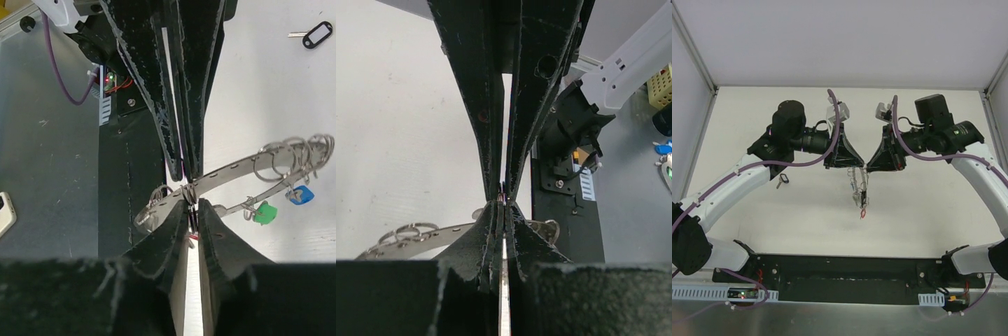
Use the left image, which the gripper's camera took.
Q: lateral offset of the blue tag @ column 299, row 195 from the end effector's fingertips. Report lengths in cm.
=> right 13.4 centimeters
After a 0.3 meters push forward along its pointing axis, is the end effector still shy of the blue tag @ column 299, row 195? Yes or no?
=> no
